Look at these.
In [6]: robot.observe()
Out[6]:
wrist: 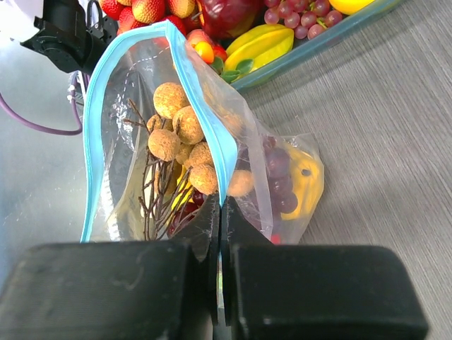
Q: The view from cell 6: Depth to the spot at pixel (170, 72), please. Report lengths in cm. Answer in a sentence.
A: That's 18.8 centimeters.
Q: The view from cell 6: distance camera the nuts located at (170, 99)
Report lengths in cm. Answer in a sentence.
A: The depth is 18.6 centimeters.
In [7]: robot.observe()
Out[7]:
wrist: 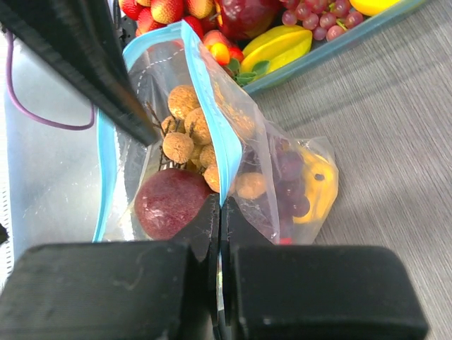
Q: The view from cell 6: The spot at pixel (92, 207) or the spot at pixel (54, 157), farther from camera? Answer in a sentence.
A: That would be the spot at pixel (54, 157).
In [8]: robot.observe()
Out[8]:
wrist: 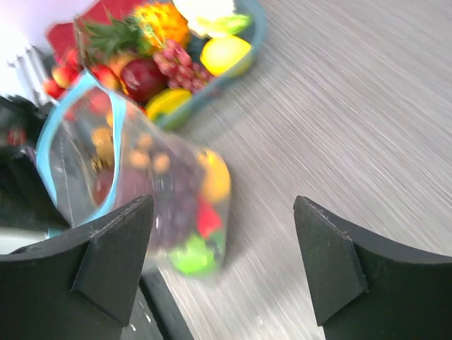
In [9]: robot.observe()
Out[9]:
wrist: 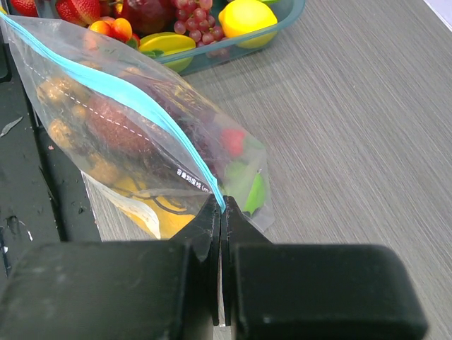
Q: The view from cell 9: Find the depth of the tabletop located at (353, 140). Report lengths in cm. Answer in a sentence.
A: The depth is 41.6 centimeters.
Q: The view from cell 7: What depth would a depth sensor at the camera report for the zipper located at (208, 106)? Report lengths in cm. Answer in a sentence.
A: I'd say 13.5 centimeters.
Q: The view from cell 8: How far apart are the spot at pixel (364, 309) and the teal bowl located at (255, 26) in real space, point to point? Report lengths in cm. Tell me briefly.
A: 45.9 centimeters
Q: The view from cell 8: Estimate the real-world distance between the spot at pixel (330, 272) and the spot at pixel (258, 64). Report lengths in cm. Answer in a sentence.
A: The distance is about 47.0 centimeters.
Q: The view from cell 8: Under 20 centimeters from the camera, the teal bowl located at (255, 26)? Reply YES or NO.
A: NO
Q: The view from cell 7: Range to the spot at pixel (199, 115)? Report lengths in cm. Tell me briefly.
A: Somewhere near 20.0 centimeters.
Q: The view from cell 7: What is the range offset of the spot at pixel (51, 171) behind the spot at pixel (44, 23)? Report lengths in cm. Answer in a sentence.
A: It's 50.7 centimeters deeper.
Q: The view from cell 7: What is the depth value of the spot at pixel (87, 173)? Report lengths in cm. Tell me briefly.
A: About 52.4 centimeters.
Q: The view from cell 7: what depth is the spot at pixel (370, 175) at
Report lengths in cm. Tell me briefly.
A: Maybe 30.6 centimeters.
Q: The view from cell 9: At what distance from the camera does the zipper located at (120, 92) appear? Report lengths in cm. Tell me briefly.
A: Estimated at 15.6 centimeters.
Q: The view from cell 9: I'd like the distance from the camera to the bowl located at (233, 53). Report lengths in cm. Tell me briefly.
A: Looks like 42.5 centimeters.
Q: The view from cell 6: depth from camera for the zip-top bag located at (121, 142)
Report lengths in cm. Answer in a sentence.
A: It's 19.6 centimeters away.
